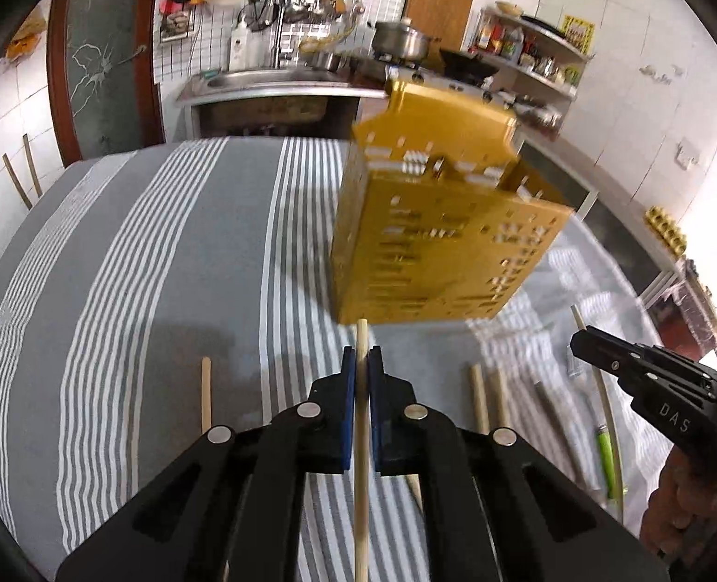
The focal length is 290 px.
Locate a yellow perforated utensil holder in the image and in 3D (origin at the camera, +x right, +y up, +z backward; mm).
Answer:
(445, 241), at (52, 30, -165)

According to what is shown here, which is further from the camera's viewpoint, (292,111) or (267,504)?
(292,111)

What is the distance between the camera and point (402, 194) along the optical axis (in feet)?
0.44

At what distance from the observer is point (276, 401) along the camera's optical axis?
0.17 metres

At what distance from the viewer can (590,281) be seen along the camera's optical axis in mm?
318

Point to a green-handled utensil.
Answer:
(605,454)

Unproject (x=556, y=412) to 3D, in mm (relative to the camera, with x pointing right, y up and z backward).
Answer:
(177, -110, -195)

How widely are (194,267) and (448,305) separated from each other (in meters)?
0.22

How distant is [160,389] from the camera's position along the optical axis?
0.16m

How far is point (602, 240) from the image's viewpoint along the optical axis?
3.120ft

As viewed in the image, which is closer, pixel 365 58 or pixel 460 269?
pixel 460 269

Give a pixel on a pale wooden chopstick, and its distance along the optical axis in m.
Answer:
(362, 491), 0.095 m

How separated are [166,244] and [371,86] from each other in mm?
950

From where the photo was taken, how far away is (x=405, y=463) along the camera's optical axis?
0.07m

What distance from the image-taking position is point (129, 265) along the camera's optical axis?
0.21m

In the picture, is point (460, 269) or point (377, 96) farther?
point (377, 96)

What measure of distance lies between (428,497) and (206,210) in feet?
1.03

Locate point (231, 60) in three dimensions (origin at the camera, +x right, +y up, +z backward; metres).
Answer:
(-0.567, 1.017, -0.861)

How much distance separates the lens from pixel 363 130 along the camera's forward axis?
6.70 inches

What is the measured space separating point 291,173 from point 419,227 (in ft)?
0.83
